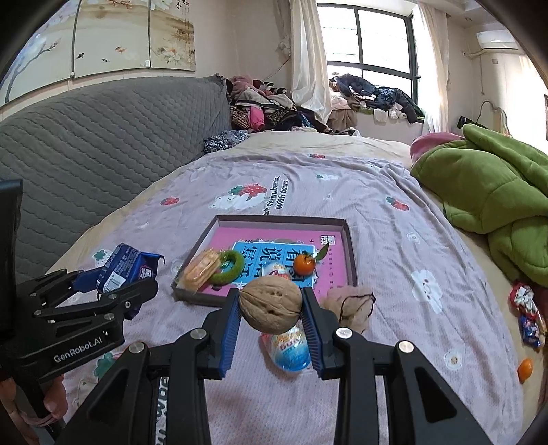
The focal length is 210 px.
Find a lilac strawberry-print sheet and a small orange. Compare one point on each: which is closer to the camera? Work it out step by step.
Lilac strawberry-print sheet: pixel (436, 302), depth ≈ 26.8 cm
Small orange: pixel (303, 263), depth ≈ 34.9 cm
Comparison: 26.8 < 34.9
Answer: lilac strawberry-print sheet
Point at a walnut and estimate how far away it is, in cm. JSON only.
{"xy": [271, 302], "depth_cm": 10.2}
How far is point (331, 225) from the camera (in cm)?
44.9
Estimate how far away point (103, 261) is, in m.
0.41
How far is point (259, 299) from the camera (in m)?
0.10
